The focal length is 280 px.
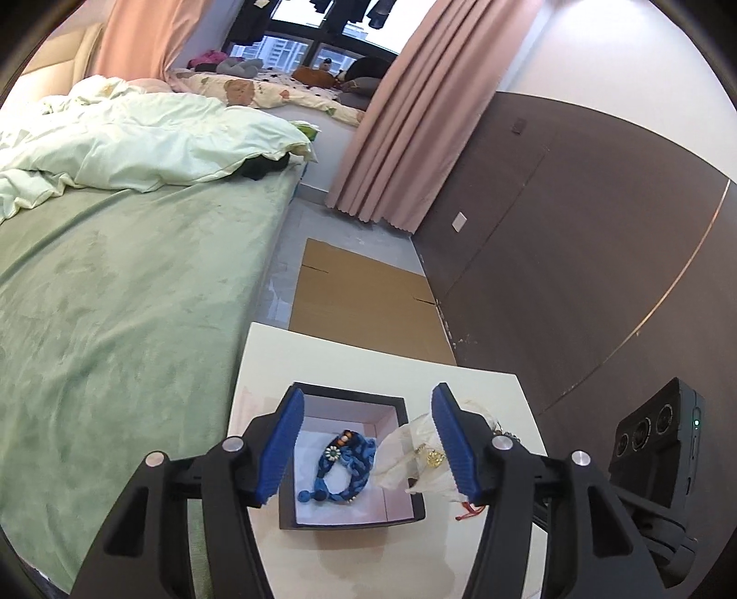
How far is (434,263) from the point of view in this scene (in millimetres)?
1525

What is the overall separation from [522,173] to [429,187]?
683 millimetres

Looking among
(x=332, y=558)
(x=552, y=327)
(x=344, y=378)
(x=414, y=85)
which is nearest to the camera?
(x=332, y=558)

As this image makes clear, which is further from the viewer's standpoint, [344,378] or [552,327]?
[552,327]

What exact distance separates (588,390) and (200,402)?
0.842 meters

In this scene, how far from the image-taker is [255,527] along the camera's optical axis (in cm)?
16.6

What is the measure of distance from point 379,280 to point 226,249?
3.298 ft

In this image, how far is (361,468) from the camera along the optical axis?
0.232m

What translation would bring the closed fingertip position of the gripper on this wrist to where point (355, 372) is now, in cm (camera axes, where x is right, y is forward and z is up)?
(-1.5, 20.0, -3.3)

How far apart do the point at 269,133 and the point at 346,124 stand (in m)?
0.986

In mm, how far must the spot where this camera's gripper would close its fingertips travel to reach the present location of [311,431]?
153

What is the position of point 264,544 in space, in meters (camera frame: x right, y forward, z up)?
(-0.082, 0.158, -0.181)

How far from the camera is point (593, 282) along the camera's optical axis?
62.9cm

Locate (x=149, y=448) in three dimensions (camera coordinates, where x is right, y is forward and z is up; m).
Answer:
(-0.187, 0.167, -0.113)

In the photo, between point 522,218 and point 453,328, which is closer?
point 522,218

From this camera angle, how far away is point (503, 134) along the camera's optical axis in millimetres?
1111

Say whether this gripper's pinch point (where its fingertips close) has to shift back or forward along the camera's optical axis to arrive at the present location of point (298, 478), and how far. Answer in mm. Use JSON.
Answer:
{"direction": "forward", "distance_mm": 85}

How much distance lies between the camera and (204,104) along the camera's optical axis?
2.380ft

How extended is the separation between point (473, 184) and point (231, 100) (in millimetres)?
1445

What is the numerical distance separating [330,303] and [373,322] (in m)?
0.187

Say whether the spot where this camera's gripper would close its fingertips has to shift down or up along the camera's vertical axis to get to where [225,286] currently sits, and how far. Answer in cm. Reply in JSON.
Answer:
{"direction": "up", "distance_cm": 7.3}

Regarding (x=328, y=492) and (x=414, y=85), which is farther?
(x=414, y=85)

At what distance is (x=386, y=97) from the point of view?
1149 millimetres

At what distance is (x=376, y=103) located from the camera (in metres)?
1.176

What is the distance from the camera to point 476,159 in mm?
1310

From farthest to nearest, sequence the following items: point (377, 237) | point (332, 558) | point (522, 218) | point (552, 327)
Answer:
1. point (377, 237)
2. point (522, 218)
3. point (552, 327)
4. point (332, 558)

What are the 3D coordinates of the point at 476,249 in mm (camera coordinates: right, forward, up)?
(494, 1200, 300)
